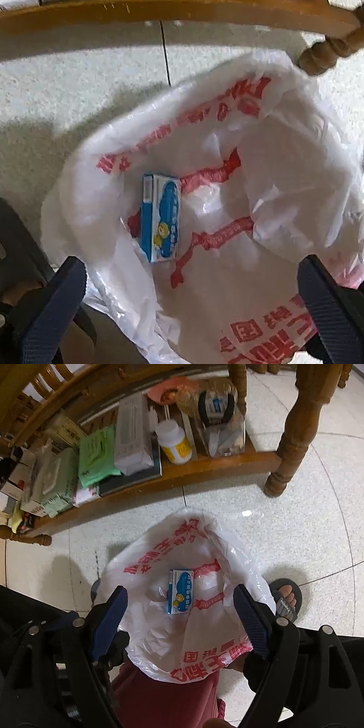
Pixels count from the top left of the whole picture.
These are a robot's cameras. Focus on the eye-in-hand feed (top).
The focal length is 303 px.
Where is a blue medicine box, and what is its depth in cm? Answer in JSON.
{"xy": [163, 217], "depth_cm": 38.0}
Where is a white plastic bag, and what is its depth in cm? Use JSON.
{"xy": [298, 122], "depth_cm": 25.3}
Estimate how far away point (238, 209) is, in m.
0.395
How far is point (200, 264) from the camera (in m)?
0.366
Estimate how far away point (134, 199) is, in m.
0.367
